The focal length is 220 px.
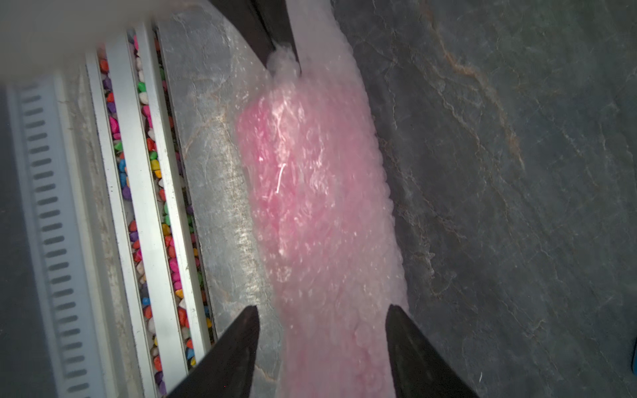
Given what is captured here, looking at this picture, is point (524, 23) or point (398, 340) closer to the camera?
point (398, 340)

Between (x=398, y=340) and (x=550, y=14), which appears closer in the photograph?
(x=398, y=340)

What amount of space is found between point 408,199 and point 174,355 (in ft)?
0.80

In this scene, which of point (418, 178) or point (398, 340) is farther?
point (418, 178)

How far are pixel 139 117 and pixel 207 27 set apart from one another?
98mm

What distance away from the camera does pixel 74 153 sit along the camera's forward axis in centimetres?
19.8

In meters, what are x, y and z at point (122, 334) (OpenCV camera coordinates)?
(-0.173, 0.115, 0.195)

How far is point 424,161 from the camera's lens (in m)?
0.20

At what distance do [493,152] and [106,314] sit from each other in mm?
371

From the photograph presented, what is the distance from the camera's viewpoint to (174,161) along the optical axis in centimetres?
19.8

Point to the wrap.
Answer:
[293, 165]

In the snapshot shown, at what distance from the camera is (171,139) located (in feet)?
0.65

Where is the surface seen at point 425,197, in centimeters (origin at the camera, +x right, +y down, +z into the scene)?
(9.5, 0.3, 20.1)

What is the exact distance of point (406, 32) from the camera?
0.676 ft

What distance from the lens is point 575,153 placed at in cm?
20.5

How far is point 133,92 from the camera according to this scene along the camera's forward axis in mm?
201

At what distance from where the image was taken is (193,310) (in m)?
0.19

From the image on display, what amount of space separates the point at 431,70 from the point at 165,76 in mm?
242
